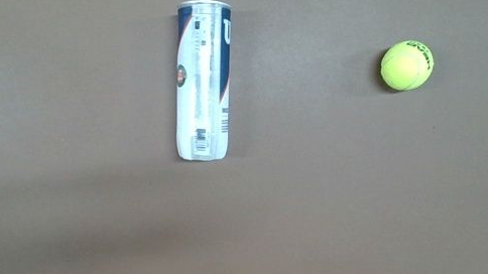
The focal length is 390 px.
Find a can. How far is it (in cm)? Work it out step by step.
Location: (204, 18)
Edges: (201, 160), (204, 0)
Apparent size = sqrt((204 - 201)^2 + (160 - 0)^2) = 160 px
True size: about 20.9 cm
Distance from the camera = focal length * true size / apparent size = 390 * 20.9 / 160 = 50.9 cm
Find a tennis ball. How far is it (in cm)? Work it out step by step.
Location: (407, 62)
Edges: (407, 41), (407, 90)
Apparent size = 90 - 41 = 49 px
True size: about 6.5 cm
Distance from the camera = focal length * true size / apparent size = 390 * 6.5 / 49 = 51.7 cm
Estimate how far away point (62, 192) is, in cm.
63.0
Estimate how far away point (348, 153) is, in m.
0.61
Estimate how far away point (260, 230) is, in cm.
63.9
